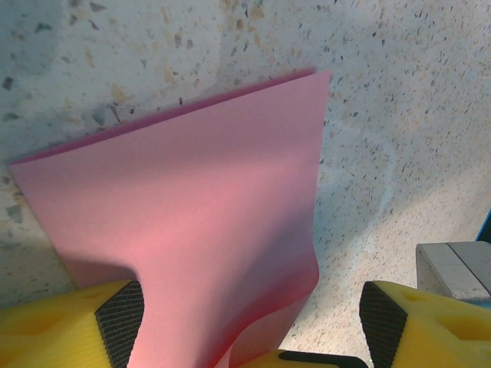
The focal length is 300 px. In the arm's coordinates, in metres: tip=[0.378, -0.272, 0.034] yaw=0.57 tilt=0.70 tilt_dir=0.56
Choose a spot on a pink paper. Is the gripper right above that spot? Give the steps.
Pink paper: at (192, 203)
Where the gripper would land: (211, 257)
Offset right in the picture ≈ -0.005 m
Offset up in the picture ≈ 0.025 m
Picture right, in the arm's axes = (cos(yaw), sin(yaw)) = (cos(0.57), sin(0.57)) = (0.842, 0.540)
Picture up, in the arm's axes = (-sin(yaw), cos(yaw)) = (-0.540, 0.842)
Move = offset right × picture right + offset up × picture up = -0.005 × (0.842, 0.540) + 0.025 × (-0.540, 0.842) = (-0.018, 0.018) m
Target = tip + move = (0.378, -0.272) + (-0.018, 0.018) = (0.360, -0.254) m
Distance to move = √((-0.018)² + 0.018²) = 0.025 m
Lined up (within 0.02 m)? 0.025 ≥ 0.02, so no
